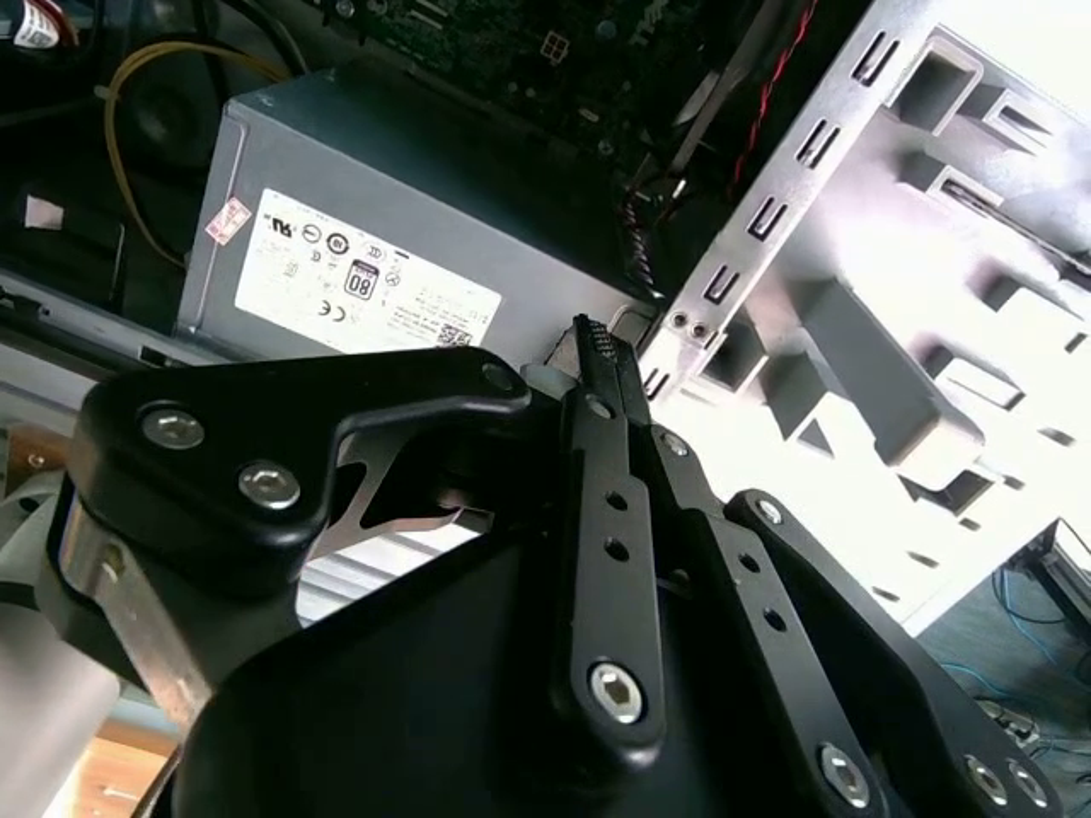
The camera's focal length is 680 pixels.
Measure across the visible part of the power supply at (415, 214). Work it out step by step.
True size ≈ 15.2 cm
Endpoints: (202, 209), (616, 219)
Size in pixels = √((616 − 202)² + (219 − 209)²) = 414 px
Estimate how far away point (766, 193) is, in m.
0.179
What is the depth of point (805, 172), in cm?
17.5
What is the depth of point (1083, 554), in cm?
118.5
